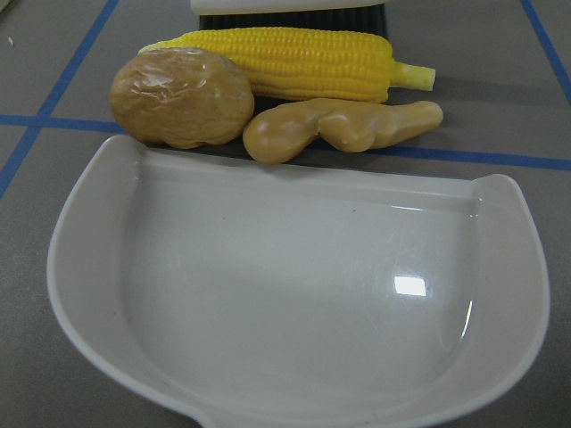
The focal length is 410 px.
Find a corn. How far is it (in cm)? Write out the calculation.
Location: (294, 64)
Opposite edges: (284, 99), (289, 27)
Size in the image = sqrt((289 - 284)**2 + (99 - 27)**2) = 72 px
Actual size ~ 4.7 cm
Depth = focal length * actual size / size in the image = 410 * 4.7 / 72 = 26.8 cm
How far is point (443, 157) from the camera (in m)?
0.282
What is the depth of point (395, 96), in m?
0.317
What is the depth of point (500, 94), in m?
0.322
